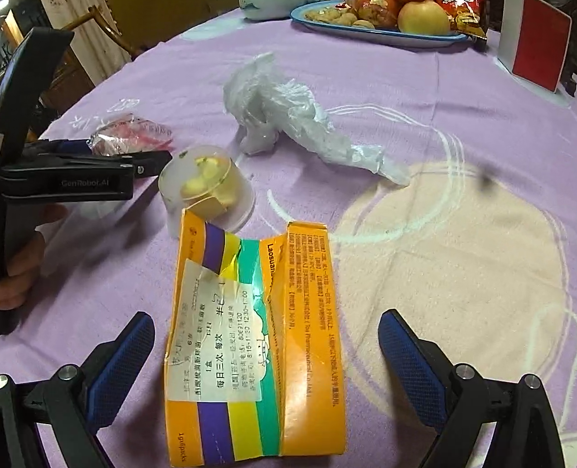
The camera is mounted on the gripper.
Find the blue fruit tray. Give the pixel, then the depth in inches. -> (380, 34), 11.1 in
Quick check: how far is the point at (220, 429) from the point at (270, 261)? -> 3.1 in
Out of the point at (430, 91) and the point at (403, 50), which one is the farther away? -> The point at (403, 50)
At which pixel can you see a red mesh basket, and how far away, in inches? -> No red mesh basket in this image
